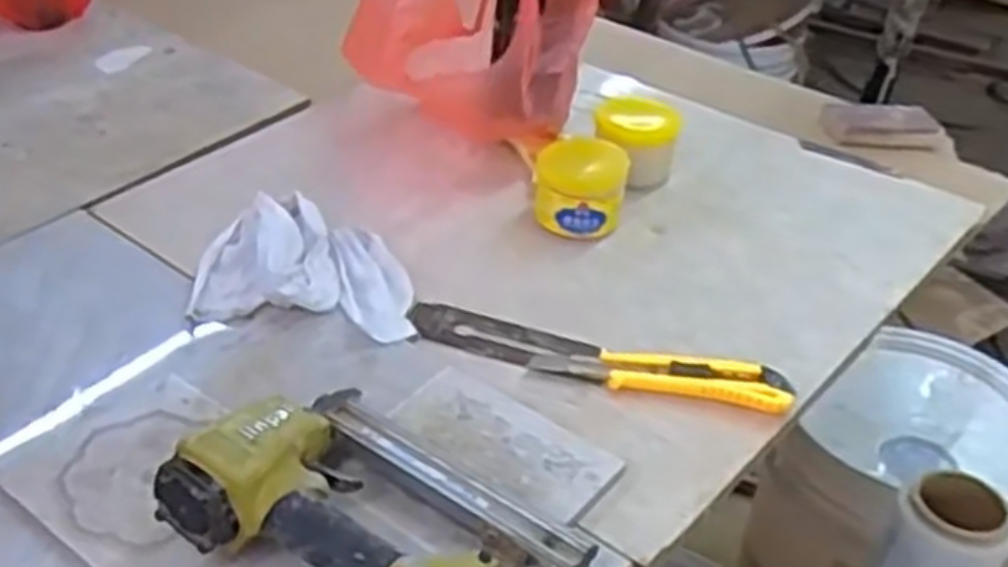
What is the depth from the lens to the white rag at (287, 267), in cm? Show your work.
Edges: (197, 267), (414, 292)
Physical span across the view ≈ 18.0 cm
Span in the image = √((414 - 197)² + (292 - 267)²) = 218 px
Focal length ≈ 1070 px
Depth = focal length × physical span / span in the image = 1070 × 18.0 / 218 = 88.3 cm
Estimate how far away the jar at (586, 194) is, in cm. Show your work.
Edges: (580, 135), (580, 240)
Physical span across the view ≈ 9.6 cm
Span in the image = 240 - 135 = 105 px
Depth = focal length × physical span / span in the image = 1070 × 9.6 / 105 = 97.8 cm
